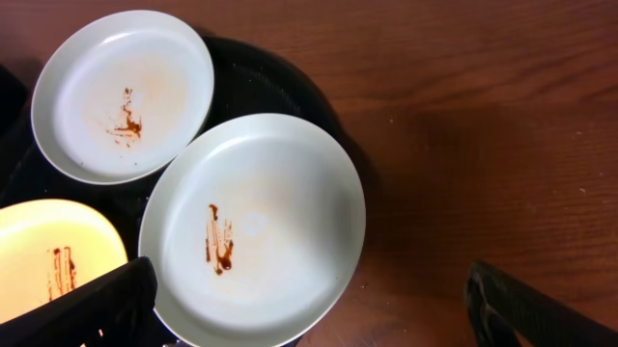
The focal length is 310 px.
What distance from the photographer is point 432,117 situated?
0.288 meters

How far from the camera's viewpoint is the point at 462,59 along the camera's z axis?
0.308 m

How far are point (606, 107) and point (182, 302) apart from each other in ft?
1.283

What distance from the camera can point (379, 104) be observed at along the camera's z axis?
29.9 cm

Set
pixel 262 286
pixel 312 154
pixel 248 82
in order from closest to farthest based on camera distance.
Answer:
pixel 262 286 → pixel 312 154 → pixel 248 82

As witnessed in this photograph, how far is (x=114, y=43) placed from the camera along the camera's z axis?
1.071 ft

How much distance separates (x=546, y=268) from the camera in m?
0.230

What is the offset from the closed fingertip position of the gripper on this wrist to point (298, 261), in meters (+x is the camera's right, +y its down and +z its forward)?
(-0.005, 0.031, 0.137)

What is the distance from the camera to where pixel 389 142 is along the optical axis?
0.930 feet

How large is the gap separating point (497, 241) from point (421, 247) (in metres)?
0.058

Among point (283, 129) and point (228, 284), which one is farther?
point (283, 129)

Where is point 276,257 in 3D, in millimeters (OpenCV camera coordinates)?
(-22, 65, 237)

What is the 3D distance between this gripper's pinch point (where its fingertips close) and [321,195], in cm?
15.0

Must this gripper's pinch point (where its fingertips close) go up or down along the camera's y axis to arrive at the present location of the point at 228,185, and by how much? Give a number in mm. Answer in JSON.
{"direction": "up", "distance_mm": 23}

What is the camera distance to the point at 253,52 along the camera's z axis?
0.319 m

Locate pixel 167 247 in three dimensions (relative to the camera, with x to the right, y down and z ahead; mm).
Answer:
(-114, 62, 258)

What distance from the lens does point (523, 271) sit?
0.757 ft

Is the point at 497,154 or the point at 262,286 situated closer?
the point at 262,286

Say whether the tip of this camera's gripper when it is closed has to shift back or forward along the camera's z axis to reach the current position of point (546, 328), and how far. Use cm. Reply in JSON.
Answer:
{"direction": "back", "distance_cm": 3.1}

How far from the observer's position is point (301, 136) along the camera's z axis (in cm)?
25.9

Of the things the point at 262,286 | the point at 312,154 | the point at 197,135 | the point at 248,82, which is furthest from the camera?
the point at 248,82

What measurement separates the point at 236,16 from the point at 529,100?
321 mm

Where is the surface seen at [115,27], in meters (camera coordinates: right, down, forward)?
(-0.198, -0.151, 0.322)

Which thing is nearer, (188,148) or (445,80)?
(188,148)

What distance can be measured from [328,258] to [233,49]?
0.233 meters

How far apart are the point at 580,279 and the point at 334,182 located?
0.191 meters

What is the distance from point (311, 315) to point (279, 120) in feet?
0.498
